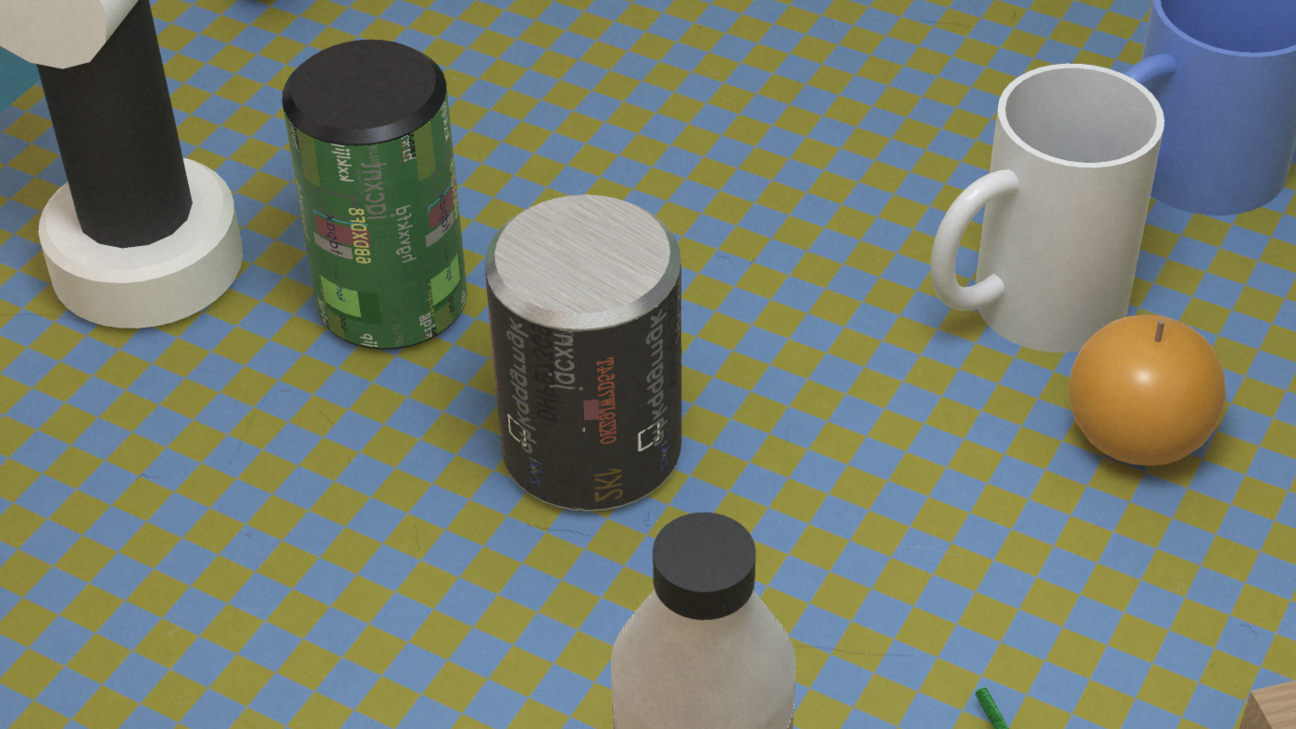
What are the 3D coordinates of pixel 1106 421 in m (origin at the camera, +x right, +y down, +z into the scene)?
(0.181, 0.022, 0.862)

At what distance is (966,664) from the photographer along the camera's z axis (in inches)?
32.37

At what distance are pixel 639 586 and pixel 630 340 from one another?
103 millimetres

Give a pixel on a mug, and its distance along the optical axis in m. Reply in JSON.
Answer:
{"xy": [1057, 207], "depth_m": 0.880}

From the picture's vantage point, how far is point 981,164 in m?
1.02

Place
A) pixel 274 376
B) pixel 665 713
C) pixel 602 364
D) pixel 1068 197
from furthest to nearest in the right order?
pixel 274 376 → pixel 1068 197 → pixel 602 364 → pixel 665 713

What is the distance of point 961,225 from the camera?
880 mm

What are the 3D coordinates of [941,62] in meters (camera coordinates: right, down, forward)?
(0.145, -0.149, 1.079)

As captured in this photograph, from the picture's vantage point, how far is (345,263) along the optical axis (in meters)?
0.91

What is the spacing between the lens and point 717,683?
2.121 ft

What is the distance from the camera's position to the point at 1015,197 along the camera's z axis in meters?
0.89

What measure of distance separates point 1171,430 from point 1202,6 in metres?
0.24

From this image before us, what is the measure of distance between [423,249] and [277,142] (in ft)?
0.56

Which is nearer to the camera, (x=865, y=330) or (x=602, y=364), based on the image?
(x=602, y=364)

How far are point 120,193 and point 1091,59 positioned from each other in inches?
18.69

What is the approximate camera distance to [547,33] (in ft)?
3.61

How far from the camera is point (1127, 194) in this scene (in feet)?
2.88

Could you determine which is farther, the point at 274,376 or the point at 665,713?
the point at 274,376
